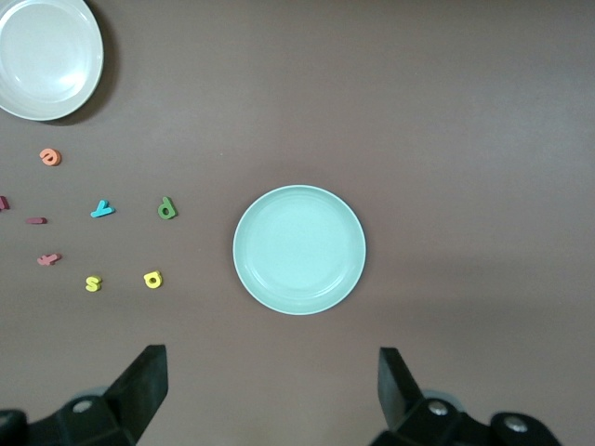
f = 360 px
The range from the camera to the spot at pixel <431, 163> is 537 mm.
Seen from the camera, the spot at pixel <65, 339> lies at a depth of 600 mm.
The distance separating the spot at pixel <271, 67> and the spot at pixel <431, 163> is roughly 277 mm.
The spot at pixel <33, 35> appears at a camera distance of 527 mm.
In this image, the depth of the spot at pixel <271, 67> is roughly 527 mm.
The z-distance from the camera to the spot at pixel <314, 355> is 586 mm.
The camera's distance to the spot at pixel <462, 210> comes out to 545 mm.
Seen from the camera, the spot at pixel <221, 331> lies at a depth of 587 mm.
